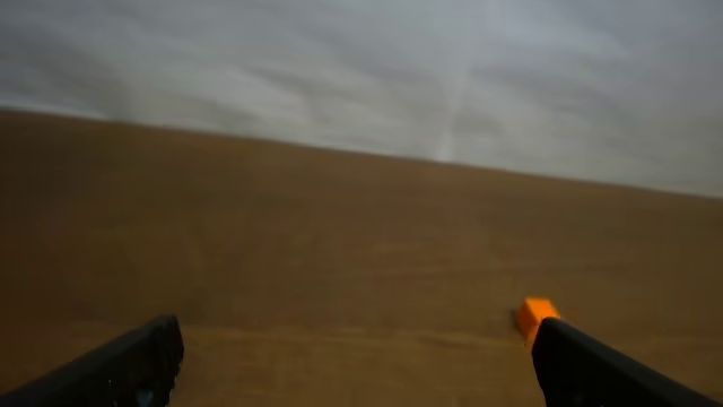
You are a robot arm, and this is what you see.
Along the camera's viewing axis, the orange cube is 33.5 cm out.
